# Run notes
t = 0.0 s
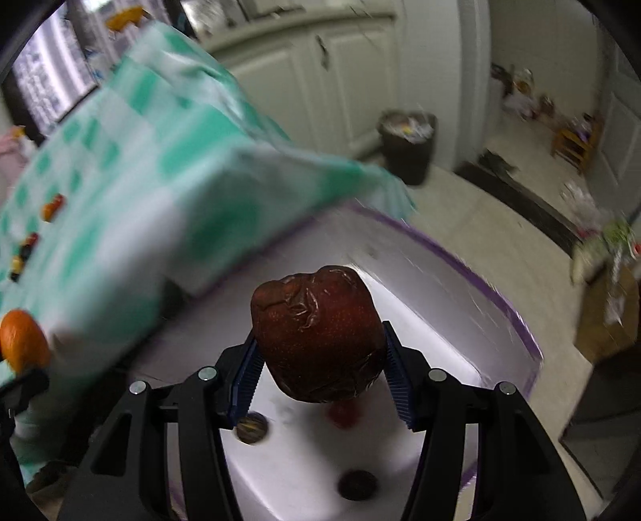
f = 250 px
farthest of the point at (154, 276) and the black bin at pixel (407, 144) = the black bin at pixel (407, 144)
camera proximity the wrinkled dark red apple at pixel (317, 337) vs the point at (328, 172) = the wrinkled dark red apple at pixel (317, 337)
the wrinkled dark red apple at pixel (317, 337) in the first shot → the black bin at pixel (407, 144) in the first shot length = 92.4 centimeters
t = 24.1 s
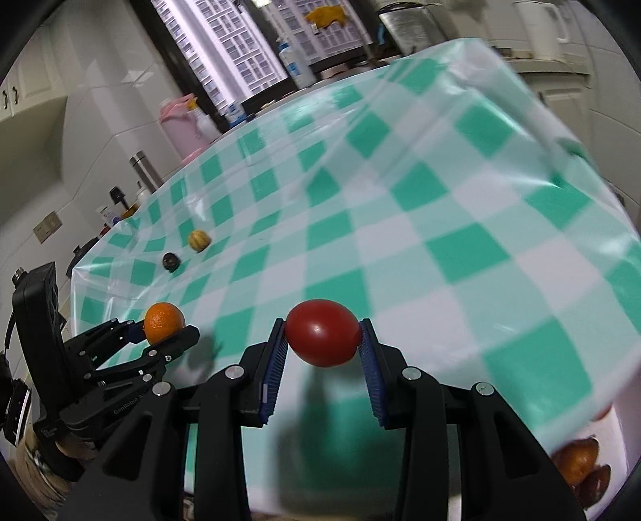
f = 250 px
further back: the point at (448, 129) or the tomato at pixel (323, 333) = the point at (448, 129)
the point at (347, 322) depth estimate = 11.0 centimeters
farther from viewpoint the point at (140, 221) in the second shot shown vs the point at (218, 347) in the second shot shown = the point at (140, 221) in the second shot shown
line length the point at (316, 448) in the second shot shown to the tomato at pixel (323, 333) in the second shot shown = 7.4 centimeters
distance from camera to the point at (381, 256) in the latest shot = 20.9 centimeters
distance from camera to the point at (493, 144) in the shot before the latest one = 110.0 centimeters
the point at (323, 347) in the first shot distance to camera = 8.8 centimeters
